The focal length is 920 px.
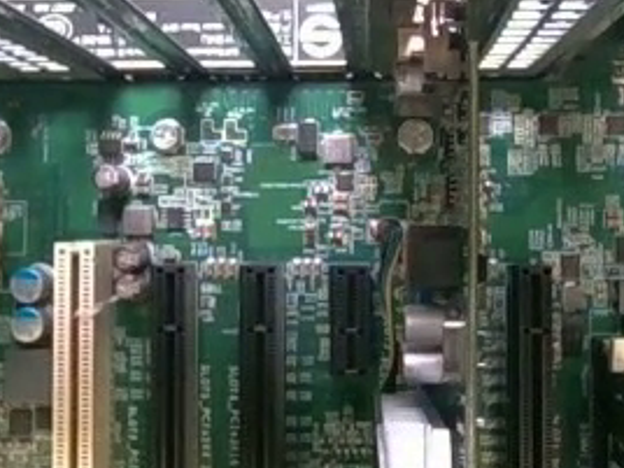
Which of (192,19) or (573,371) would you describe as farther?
(573,371)

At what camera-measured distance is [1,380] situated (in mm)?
221

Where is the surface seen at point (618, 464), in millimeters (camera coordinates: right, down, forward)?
(69, 52, 206)

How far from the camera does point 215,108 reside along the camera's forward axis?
0.217m

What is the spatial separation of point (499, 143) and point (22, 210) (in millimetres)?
114

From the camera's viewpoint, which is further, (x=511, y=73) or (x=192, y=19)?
(x=511, y=73)

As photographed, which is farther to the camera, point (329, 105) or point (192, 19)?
point (329, 105)

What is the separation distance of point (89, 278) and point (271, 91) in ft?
0.196

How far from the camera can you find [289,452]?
21.7 centimetres

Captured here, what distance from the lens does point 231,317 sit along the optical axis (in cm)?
21.8

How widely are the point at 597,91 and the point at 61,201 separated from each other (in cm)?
12.9

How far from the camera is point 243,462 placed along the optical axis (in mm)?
217

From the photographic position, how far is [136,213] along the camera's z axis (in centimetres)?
21.8

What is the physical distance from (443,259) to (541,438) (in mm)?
82

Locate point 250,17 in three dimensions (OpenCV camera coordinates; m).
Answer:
(-0.011, -0.038, 0.157)

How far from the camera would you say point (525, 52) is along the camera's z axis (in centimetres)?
18.0

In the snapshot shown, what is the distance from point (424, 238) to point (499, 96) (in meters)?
0.078

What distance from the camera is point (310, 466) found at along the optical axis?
0.711ft

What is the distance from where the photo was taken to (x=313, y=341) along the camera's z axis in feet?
0.710

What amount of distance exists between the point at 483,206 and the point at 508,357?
3.5 centimetres

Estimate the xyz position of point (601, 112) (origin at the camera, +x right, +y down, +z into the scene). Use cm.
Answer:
(6.8, -2.8, 21.0)
